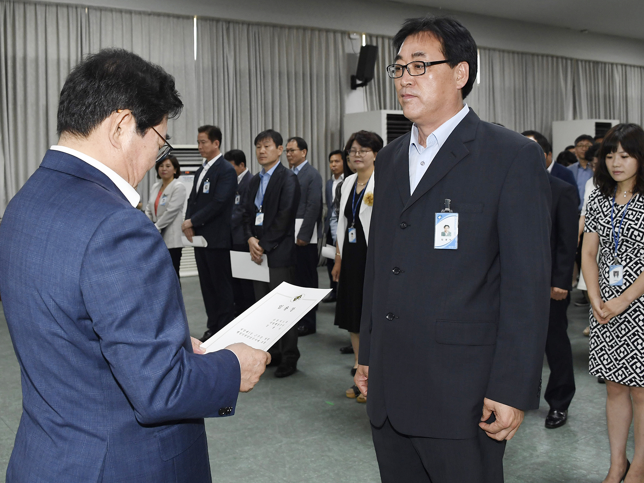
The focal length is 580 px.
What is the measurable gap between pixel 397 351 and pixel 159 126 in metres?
0.80

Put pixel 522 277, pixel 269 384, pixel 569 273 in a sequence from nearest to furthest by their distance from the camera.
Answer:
pixel 522 277, pixel 569 273, pixel 269 384

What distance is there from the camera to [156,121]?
1.10 metres

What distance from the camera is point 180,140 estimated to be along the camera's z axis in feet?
27.2

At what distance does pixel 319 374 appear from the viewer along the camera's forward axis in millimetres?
4027

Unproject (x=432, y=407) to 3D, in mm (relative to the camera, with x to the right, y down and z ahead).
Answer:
(270, 406, 1426)

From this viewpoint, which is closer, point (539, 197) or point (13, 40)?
point (539, 197)

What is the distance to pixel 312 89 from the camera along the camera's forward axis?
914 cm

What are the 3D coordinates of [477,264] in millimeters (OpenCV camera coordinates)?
(369, 55, 1384)

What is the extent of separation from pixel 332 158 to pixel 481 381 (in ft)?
18.9

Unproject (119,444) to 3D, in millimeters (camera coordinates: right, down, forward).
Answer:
(-354, 354, 1021)

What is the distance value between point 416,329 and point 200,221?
3.61 meters

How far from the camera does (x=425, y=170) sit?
60.6 inches

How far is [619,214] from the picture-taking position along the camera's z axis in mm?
2414

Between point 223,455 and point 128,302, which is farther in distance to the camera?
point 223,455

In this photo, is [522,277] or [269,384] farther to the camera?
[269,384]

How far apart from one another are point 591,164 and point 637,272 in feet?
14.0

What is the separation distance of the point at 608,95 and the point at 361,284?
1105 centimetres

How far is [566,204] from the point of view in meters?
3.07

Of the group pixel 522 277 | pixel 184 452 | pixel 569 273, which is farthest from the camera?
pixel 569 273

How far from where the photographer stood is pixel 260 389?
3757 mm

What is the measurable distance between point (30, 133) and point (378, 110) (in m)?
5.07

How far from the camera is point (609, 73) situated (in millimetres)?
12229
